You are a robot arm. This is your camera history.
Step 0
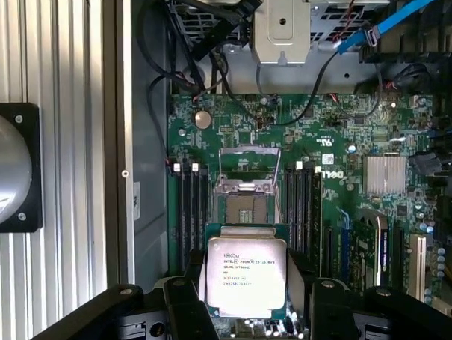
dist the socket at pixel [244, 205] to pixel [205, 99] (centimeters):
13.1
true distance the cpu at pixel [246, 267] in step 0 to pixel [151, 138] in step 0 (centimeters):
17.8
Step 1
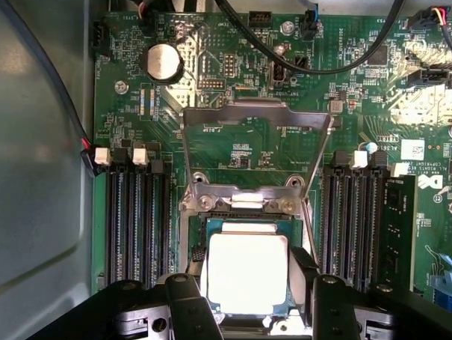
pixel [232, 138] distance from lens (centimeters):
17.1
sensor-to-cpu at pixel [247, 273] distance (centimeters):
14.9
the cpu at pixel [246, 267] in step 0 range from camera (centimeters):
14.3
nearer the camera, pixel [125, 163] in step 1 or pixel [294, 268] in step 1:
pixel [294, 268] in step 1
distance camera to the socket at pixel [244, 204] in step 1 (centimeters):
16.4
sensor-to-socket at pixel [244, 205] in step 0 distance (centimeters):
34.0
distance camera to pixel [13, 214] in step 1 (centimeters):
11.4
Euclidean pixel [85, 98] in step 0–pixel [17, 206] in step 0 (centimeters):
15.6
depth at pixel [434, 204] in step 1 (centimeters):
16.9
